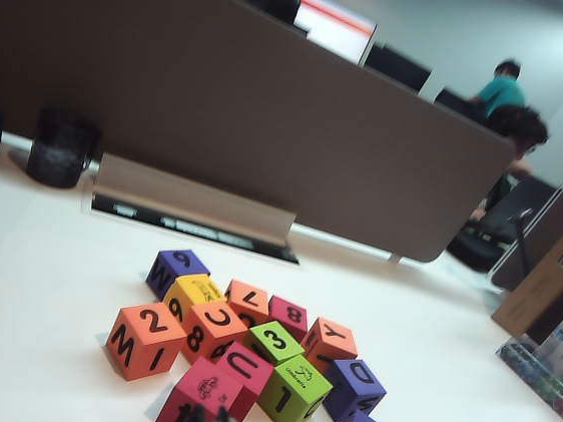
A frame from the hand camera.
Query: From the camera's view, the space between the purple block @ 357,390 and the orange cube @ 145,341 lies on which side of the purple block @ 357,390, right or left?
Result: left
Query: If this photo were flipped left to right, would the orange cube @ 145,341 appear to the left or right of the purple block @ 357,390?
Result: right
